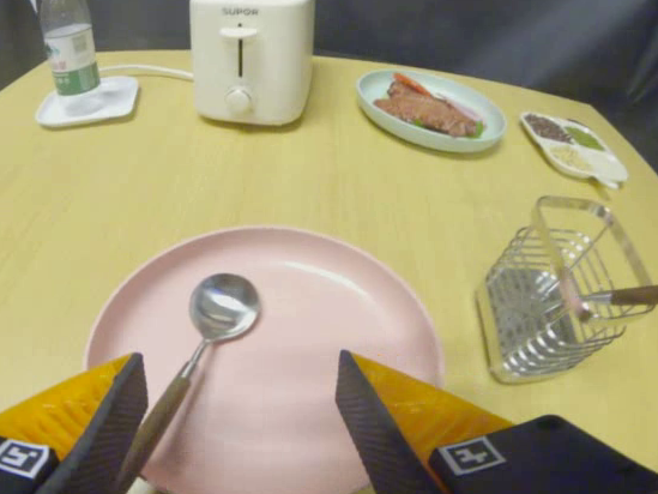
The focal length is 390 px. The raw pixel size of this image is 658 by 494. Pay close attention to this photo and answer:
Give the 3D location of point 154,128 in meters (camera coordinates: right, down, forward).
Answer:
(-0.196, -0.154, 0.396)

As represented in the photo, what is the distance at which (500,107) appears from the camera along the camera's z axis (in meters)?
0.559

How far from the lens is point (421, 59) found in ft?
2.212

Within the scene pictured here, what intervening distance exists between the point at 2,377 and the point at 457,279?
346mm

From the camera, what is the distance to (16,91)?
0.439m

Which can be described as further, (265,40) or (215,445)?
(265,40)

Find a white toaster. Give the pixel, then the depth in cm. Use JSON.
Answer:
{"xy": [252, 53], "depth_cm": 33.8}

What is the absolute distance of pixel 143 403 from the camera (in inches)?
4.89

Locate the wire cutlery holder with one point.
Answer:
(555, 295)

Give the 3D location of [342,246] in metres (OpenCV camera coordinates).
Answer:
(0.010, 0.000, 0.279)

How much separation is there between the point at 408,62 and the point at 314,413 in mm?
718

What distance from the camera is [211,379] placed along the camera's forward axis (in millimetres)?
214

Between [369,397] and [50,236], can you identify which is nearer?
[369,397]

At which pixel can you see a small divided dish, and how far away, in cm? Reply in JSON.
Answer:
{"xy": [574, 145], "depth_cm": 46.6}

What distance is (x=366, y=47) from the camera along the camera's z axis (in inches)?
26.02

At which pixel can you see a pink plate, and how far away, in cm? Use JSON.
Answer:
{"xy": [315, 289], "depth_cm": 27.1}

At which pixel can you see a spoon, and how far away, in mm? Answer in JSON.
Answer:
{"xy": [207, 331], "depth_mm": 230}

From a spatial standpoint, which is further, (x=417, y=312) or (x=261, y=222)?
(x=261, y=222)

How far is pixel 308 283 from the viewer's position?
274 mm

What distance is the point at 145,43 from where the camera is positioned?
2.087 ft

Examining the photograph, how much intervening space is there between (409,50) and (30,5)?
0.846 metres

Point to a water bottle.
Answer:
[68, 40]

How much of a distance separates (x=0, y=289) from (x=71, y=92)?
0.310m
